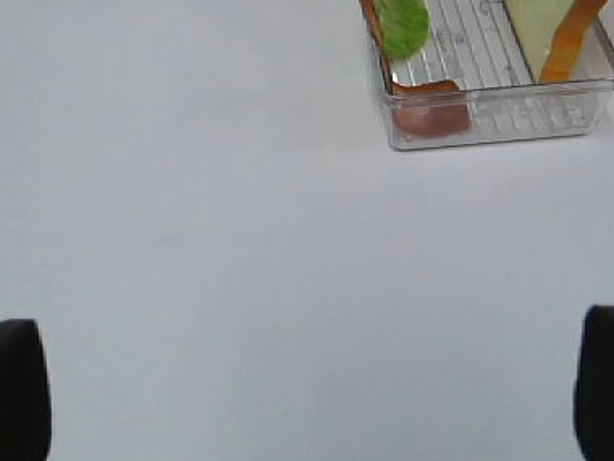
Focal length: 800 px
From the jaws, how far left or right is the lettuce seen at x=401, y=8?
It's 65 mm to the right.
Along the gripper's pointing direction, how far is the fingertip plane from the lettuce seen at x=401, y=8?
The lettuce seen at x=401, y=8 is 402 mm ahead.
